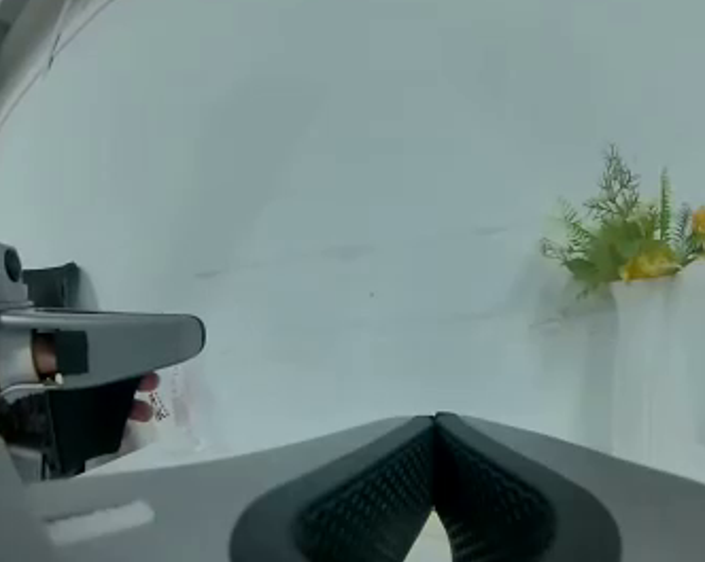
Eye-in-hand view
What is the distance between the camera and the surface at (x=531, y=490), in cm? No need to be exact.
The depth is 6 cm.

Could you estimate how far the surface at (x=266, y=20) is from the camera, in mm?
Its depth is about 546 mm.

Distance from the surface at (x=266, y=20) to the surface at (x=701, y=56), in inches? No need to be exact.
About 31 in apart.

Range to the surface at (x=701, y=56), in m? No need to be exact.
Maybe 0.24 m.

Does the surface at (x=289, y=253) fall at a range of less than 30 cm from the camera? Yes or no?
No

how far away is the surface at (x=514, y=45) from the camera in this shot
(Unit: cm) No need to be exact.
Its depth is about 36 cm.

